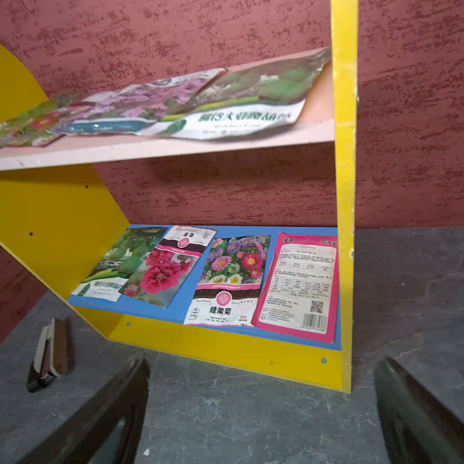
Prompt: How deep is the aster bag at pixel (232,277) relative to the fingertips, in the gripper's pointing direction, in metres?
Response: 0.286

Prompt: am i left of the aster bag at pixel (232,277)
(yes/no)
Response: no

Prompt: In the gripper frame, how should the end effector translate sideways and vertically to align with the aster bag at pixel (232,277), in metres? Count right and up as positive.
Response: [-0.042, -0.172]

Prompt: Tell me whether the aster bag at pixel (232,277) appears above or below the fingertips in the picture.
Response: above

